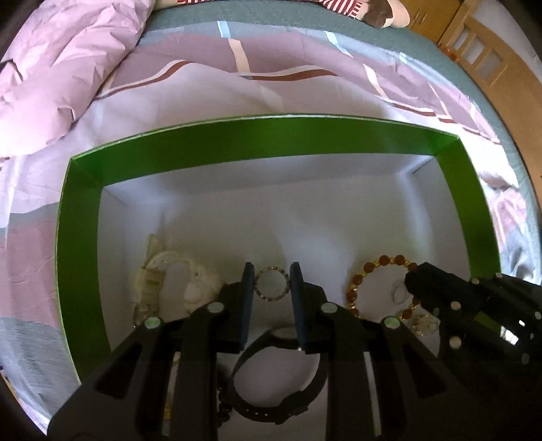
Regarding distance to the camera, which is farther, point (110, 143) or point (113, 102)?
point (113, 102)

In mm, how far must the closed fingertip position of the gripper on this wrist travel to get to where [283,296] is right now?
19

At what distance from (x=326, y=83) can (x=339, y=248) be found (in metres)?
0.178

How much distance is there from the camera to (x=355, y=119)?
9.4 cm

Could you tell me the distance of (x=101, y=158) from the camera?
76 mm

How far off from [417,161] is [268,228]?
0.147 metres

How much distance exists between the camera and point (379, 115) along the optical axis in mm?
187

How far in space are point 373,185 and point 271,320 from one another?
0.445ft

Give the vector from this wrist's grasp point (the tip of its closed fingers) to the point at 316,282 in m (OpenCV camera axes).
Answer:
(0.031, 0.010, 0.005)

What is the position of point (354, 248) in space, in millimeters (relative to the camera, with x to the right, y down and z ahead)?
(62, 24, 147)

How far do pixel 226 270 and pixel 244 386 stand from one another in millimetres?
85

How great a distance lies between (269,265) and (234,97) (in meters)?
0.155

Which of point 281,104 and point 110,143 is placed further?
point 281,104

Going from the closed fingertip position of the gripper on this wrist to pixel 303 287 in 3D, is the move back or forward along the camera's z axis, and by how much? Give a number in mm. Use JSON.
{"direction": "back", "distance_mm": 33}

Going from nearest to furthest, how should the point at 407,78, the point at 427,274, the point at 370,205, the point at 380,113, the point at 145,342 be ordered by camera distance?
the point at 145,342
the point at 427,274
the point at 370,205
the point at 380,113
the point at 407,78

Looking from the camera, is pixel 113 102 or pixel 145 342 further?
pixel 113 102

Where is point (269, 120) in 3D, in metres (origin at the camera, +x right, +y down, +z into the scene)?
(-0.001, -0.043, 0.088)

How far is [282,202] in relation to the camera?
148 mm

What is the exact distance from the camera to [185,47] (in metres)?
0.208

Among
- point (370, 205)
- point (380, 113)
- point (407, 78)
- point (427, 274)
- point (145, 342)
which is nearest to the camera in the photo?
point (145, 342)

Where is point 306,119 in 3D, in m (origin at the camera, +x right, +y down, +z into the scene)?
(0.017, -0.046, 0.090)

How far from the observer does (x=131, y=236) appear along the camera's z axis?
0.124 meters

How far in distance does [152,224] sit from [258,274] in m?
0.082

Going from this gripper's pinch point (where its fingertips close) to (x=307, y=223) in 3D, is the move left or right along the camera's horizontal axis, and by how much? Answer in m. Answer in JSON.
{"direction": "right", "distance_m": 0.026}

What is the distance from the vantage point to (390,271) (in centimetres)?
14.5

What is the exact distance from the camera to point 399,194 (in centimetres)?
16.8

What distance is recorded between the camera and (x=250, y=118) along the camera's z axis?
0.085m
